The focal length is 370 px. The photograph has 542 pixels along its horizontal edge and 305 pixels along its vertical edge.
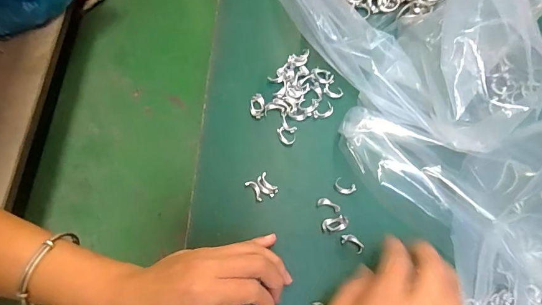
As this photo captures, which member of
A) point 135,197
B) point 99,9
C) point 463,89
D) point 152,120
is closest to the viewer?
point 463,89

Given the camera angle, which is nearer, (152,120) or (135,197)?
(135,197)

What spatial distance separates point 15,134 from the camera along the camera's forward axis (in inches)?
36.49

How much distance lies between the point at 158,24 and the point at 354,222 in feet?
3.593

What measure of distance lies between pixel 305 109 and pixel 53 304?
0.261 metres

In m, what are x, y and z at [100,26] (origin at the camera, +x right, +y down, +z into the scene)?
(-0.569, -0.421, 1.213)

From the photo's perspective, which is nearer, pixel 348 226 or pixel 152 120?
pixel 348 226

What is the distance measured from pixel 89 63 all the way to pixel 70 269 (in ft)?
3.570

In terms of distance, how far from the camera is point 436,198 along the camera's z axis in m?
0.290

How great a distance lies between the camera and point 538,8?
0.958 ft

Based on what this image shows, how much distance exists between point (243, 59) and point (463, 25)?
19.1 centimetres

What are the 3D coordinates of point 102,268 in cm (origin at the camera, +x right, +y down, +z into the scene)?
(-13.4, 9.2, 28.7)

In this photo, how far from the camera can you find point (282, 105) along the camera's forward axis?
1.124 ft

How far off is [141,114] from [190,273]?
923 mm

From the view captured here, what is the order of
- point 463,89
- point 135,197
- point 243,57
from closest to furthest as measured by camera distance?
1. point 463,89
2. point 243,57
3. point 135,197

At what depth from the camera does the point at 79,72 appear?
3.918 ft

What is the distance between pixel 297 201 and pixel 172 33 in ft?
3.320

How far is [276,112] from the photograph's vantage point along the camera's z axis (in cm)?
34.3

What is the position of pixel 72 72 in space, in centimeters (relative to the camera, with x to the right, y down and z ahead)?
(-65.5, -26.5, 119.5)

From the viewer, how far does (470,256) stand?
29.1cm

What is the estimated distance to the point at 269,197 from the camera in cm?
32.1

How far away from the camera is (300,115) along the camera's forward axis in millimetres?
343

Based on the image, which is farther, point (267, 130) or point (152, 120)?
point (152, 120)
